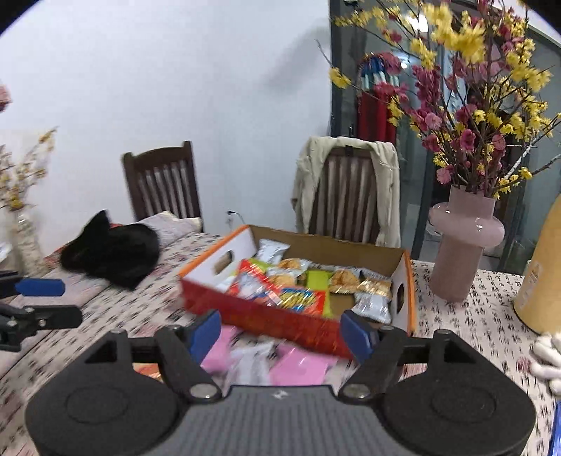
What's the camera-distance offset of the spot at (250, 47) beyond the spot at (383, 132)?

24.9 cm

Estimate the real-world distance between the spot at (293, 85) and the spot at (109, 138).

129.0 cm

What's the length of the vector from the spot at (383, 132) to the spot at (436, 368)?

131.6 cm

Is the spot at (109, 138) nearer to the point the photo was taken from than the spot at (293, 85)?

Yes

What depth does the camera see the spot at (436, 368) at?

5.9 cm

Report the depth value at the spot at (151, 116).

87.2 cm

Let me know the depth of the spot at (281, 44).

137.4 cm

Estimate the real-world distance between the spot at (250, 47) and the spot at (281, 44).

21.3 cm

